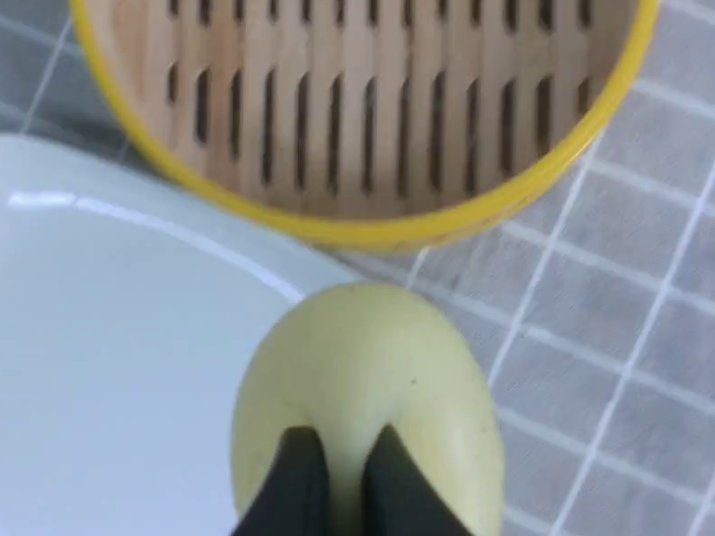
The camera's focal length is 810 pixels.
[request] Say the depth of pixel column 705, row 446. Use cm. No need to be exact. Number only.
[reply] 35
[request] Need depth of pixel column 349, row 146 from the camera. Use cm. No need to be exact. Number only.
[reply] 34
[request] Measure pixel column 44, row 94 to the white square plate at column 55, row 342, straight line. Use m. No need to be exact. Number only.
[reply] 0.12
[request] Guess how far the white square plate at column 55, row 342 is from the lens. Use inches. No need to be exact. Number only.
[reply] 14
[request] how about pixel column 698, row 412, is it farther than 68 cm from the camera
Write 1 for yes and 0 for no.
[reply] 0
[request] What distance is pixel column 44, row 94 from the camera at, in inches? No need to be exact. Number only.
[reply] 15
